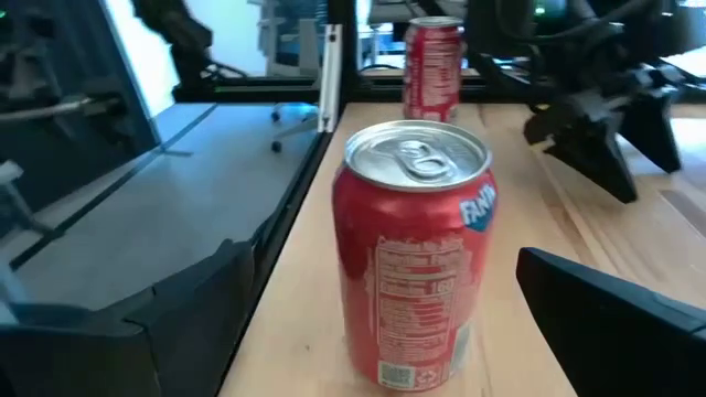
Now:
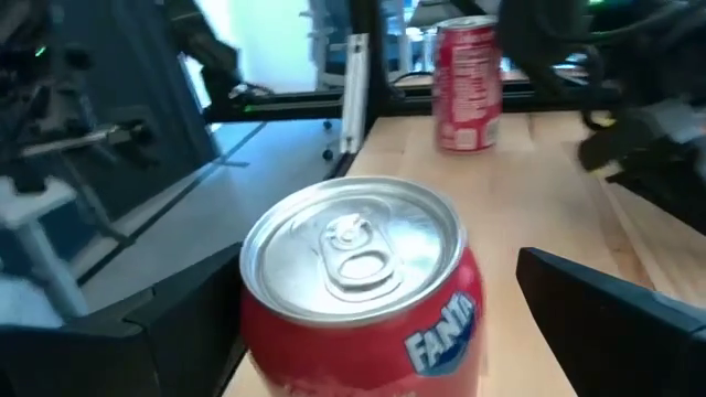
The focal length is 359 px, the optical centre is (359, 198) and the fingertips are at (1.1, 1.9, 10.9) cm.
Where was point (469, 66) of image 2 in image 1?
[437, 58]
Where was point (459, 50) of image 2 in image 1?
[429, 44]
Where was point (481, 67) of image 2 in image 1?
[447, 60]
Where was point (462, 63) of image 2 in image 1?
[432, 55]
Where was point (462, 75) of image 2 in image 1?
[431, 65]
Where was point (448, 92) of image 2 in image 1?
[418, 79]
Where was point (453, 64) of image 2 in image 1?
[424, 56]
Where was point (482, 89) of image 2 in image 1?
[447, 79]
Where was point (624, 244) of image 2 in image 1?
[557, 201]
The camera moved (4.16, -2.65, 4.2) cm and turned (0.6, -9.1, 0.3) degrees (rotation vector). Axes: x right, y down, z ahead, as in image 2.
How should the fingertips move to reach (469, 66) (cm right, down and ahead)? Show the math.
Match in image 1: (437, 58)
Lens distortion: small
Corrected for the turn = (437, 58) rotated by (-0.6, 9.1, -0.3) degrees = (498, 55)
Disparity in x = 498 - 469 = 29 px
Pixels from centre = 498 - 359 = 139 px
Depth = (focal length * move right - pixels from centre * move ahead) / disparity = (359 * 4.16 - 139 * 4.2) / 29 = (1493.44 - 583.8) / 29 = 909.64 / 29 = 31.4 cm
Right of the camera = (x - centre x) * depth / focal length = (469 - 359) * 31.4 / 359 = 9.6 cm
Down from the camera = (y - centre y) * depth / focal length = (66 - 198) * 31.4 / 359 = -11.5 cm
Offset = (right, down, depth) - fingertips = (9.6, -11.5, 31.4) - (1.1, 1.9, 10.9) = (8.5, -13.4, 20.5) cm
Between the fingers? no
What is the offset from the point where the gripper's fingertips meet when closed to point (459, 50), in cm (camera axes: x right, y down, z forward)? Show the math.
Match in image 1: (429, 44)
Lens distortion: small
Corrected for the turn = (429, 44) rotated by (-0.6, 9.1, -0.3) degrees = (489, 41)
Disparity in x = 489 - 459 = 30 px
Pixels from centre = 489 - 359 = 130 px
Depth = (focal length * move right - pixels from centre * move ahead) / disparity = (359 * 4.16 - 130 * 4.2) / 30 = (1493.44 - 546) / 30 = 947.44 / 30 = 31.6 cm
Right of the camera = (x - centre x) * depth / focal length = (459 - 359) * 31.6 / 359 = 8.8 cm
Down from the camera = (y - centre y) * depth / focal length = (50 - 198) * 31.6 / 359 = -13.0 cm
Offset = (right, down, depth) - fingertips = (8.8, -13.0, 31.6) - (1.1, 1.9, 10.9) = (7.7, -14.9, 20.7) cm
Between the fingers? no
